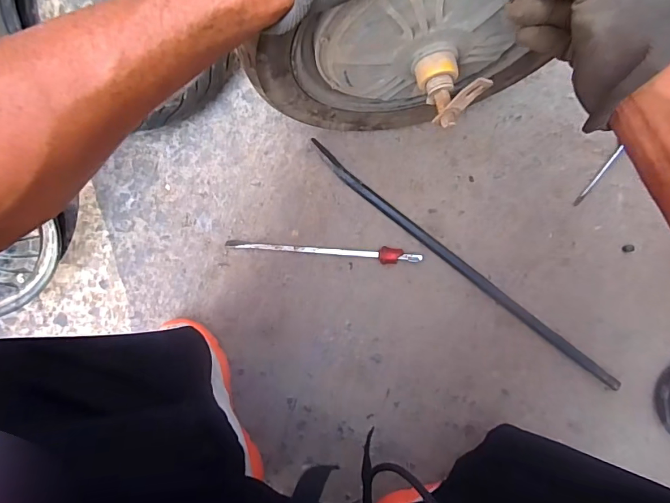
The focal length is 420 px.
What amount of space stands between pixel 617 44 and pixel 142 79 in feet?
0.893

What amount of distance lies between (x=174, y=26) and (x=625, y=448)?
754mm

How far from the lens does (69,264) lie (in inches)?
23.66

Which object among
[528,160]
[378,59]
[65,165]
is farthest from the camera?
[528,160]

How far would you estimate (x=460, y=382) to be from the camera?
1.981 feet

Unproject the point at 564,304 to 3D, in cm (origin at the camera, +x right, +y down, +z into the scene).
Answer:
(32.8, 7.6, 60.1)

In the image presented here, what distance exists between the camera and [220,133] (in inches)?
23.04

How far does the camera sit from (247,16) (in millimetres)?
229

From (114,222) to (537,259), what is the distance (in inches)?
23.93

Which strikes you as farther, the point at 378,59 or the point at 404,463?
the point at 404,463

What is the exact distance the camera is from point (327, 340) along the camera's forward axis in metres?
0.601

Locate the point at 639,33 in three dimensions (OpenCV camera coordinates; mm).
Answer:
(174, -125, 242)

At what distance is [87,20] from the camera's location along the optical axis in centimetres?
20.6

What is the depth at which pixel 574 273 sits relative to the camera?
1.950 feet

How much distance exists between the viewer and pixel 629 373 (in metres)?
0.596

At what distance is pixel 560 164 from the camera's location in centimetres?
58.0

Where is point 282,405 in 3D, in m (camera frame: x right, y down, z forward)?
(-0.078, 0.226, 0.611)

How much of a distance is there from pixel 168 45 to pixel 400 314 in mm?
466

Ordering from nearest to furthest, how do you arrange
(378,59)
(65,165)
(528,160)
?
(65,165)
(378,59)
(528,160)

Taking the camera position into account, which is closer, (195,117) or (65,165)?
(65,165)

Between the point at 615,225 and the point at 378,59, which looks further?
the point at 615,225

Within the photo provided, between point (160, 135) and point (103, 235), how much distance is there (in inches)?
6.57

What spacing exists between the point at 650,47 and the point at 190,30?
25.6 cm
